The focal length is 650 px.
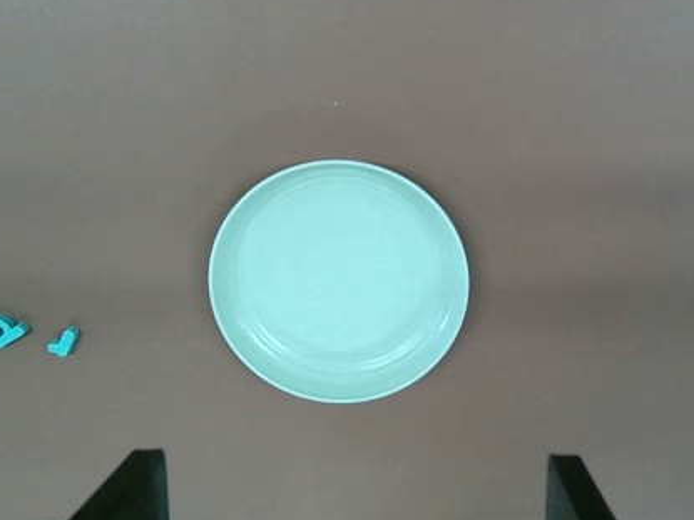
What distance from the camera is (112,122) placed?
0.494 metres

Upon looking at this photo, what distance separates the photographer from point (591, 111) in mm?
463

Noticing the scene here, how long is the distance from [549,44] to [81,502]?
55.8 centimetres

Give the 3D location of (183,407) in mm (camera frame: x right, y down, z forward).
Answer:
(-138, 125, 570)

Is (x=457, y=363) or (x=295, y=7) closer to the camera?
(x=295, y=7)

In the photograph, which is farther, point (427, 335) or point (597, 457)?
point (597, 457)

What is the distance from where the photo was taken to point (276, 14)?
46.0 cm

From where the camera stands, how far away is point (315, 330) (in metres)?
0.533

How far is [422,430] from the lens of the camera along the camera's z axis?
1.840 feet

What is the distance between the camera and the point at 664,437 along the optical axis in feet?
1.788

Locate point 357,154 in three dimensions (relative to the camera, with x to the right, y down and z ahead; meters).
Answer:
(0.008, -0.080, 0.488)

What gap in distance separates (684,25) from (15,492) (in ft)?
2.223

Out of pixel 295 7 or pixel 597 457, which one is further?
pixel 597 457

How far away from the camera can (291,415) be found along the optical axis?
565mm

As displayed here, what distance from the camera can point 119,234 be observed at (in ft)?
1.716

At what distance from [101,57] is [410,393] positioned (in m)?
0.356

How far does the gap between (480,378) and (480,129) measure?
208mm

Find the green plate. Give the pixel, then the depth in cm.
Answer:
(338,283), 51.9 cm
